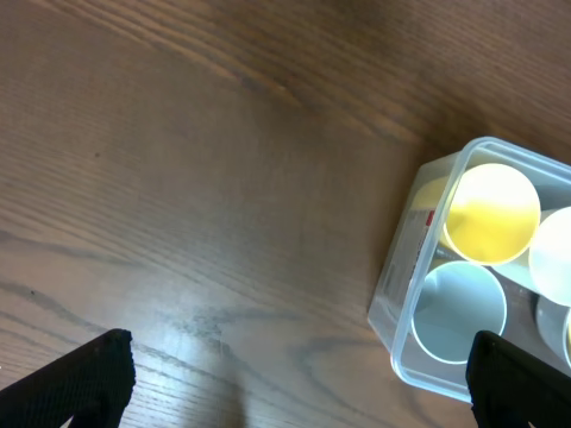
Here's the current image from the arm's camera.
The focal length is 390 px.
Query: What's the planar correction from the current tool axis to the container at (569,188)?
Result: Shift 213 mm to the right and 41 mm down.
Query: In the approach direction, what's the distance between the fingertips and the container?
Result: Roughly 207 mm.
